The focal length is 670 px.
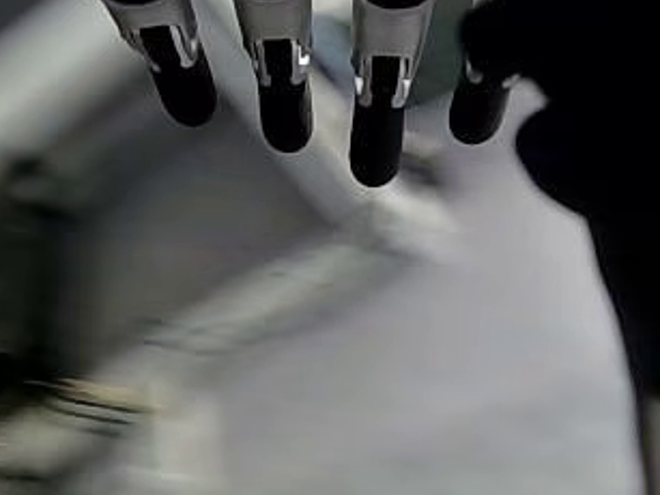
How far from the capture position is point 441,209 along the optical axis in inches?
33.84

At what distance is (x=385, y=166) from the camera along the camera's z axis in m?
0.18

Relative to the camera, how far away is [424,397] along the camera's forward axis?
2.399 feet

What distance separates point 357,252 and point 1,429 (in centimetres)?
50.8

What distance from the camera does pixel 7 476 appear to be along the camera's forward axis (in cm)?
88.7

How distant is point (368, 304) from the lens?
849mm

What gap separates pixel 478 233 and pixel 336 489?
1.154ft

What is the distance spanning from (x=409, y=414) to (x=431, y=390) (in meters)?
0.04

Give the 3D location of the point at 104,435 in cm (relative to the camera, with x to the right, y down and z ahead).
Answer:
(-27.7, 23.1, 84.5)

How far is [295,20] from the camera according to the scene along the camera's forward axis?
14.7 cm

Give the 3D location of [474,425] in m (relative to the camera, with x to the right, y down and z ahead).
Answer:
(0.146, 0.180, 0.684)

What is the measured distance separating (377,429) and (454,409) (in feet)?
0.29

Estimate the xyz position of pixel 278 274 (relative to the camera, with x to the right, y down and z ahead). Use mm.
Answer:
(-71, 37, 934)

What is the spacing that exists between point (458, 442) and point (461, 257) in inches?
9.56

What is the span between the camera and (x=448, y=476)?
2.174ft

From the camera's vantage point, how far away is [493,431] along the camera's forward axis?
0.67 meters

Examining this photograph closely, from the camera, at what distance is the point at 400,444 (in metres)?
0.71

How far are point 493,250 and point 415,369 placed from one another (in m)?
0.18
